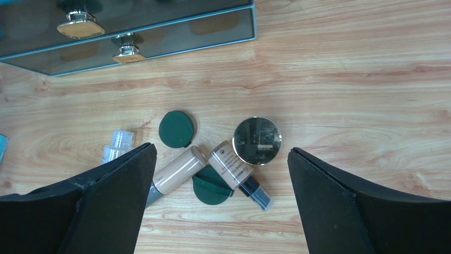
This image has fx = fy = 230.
Question: Which arrow key, left or right, moves a cursor on this image from the metal knob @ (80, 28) toward the green disc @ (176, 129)?
Answer: Right

Question: Switching sharp focus from the metal knob to the green disc, should the focus distance move nearer or farther?
Answer: Farther

Question: Scanning this photo from top to bottom, which of the metal knob or the green disc do you reach last?
Answer: The green disc

Question: After turning the image a quarter turn clockwise, would the green disc sit above or below the metal knob?
Answer: Below

